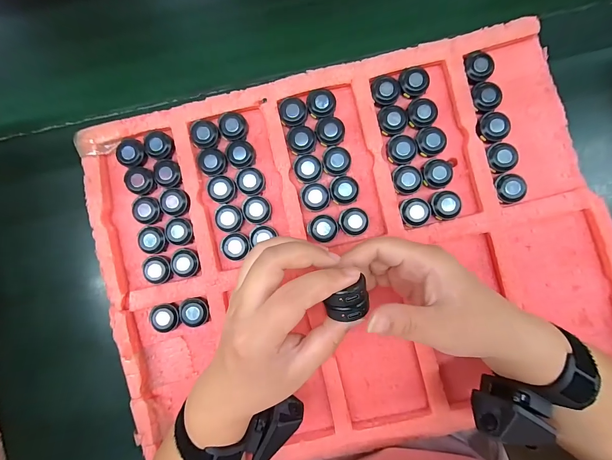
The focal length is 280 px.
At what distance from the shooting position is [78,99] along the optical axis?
43.2 centimetres

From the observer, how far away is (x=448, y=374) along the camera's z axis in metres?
0.29

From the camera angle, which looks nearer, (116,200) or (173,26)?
(116,200)

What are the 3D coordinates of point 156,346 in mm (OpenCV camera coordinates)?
(-159, 123, 302)

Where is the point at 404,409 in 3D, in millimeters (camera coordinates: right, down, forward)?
(102, 184, 292)

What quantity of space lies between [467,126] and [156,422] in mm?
439

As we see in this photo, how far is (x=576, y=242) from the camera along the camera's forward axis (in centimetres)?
28.5

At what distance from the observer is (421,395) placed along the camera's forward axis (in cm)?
29.1

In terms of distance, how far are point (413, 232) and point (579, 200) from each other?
0.530ft

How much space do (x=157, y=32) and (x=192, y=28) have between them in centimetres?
5.8

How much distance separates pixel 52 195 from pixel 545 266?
607mm

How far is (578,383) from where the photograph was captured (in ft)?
0.64

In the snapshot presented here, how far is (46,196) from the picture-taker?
385 millimetres

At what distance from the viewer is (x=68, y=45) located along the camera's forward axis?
420mm

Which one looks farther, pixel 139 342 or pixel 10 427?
pixel 10 427

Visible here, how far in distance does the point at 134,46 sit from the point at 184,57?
78mm

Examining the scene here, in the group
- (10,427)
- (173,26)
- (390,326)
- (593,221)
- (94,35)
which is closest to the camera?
(390,326)

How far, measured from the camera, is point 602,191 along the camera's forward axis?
0.31 m

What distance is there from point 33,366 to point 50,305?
7.4 centimetres

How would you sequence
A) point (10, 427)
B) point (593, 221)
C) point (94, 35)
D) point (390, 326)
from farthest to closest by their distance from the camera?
point (94, 35), point (10, 427), point (593, 221), point (390, 326)

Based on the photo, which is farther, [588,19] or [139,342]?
[588,19]

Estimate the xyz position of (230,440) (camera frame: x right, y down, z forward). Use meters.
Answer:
(-0.057, 0.160, 0.216)

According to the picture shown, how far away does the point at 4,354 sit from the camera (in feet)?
1.11
